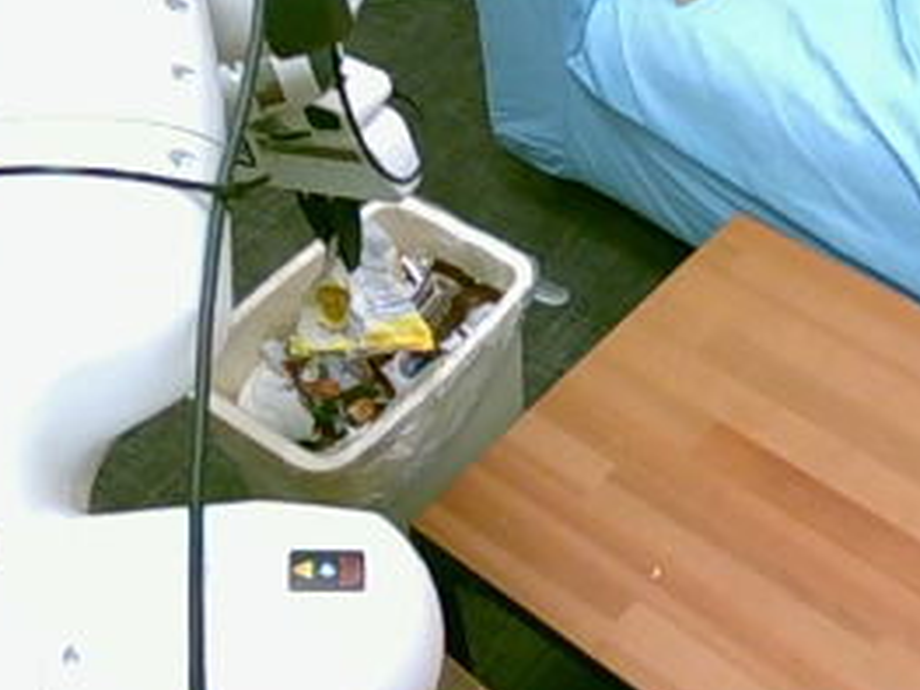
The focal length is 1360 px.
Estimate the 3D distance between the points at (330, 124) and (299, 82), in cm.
10.5
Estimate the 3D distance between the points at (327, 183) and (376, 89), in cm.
10.9
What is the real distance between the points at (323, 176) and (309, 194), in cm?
4.3
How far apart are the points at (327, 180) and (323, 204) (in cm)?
4.2
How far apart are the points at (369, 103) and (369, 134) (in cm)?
2.6
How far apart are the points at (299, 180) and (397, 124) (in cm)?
11.9
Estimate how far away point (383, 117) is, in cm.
112.7
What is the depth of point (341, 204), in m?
1.199
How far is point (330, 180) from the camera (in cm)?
117.1
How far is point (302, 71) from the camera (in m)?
0.995
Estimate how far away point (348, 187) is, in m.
1.167
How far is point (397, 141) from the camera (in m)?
1.131
